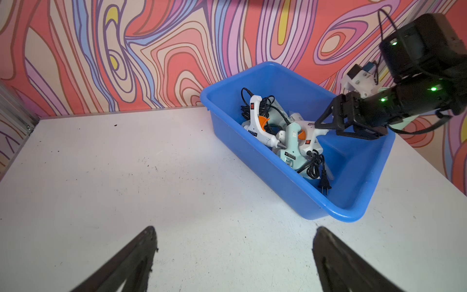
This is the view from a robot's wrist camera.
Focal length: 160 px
Give the along-axis distance from the fingertip plane to the blue storage box at (x=265, y=174). Measure in cm. Round it. Write numbers in words.
Twenty-four centimetres
how far the orange trigger at (x=302, y=136) from gripper fingers
Measure in cm. Round it. Write numbers in words.
Thirty-eight centimetres
Compared with the jaws, is the blue storage box at (x=265, y=174) on the left or the right?
Right
